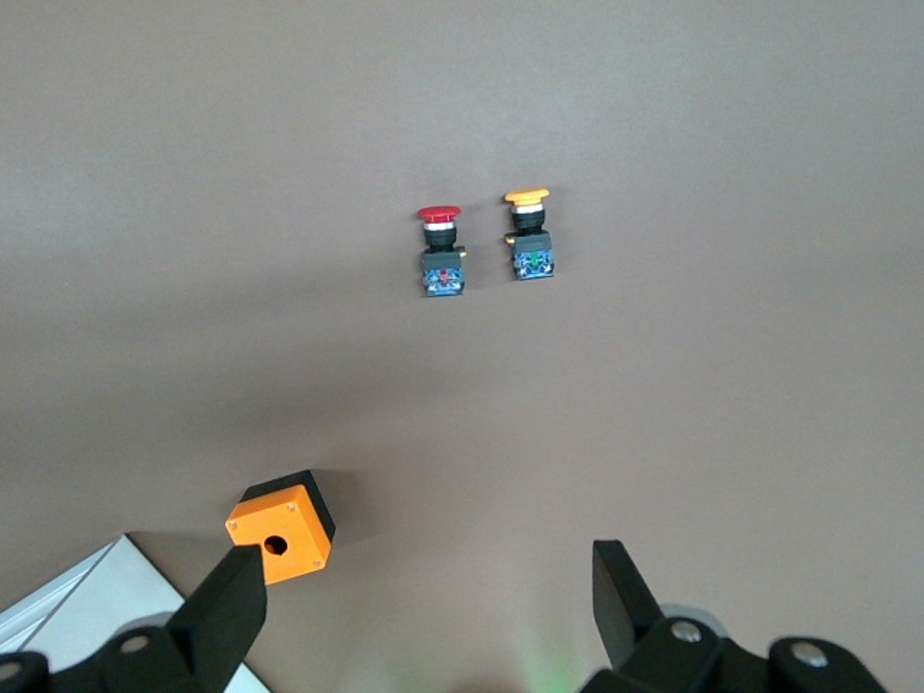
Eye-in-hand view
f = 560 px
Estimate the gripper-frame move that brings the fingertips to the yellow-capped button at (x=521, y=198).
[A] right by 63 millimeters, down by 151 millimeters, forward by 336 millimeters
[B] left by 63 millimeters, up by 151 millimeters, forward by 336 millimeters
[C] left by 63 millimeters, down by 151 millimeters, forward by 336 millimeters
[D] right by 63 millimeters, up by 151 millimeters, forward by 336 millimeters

[D] right by 63 millimeters, up by 151 millimeters, forward by 336 millimeters

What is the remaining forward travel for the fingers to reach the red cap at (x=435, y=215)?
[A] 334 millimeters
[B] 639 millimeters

[A] 334 millimeters

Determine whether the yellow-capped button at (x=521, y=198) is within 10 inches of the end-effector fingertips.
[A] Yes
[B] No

[B] No

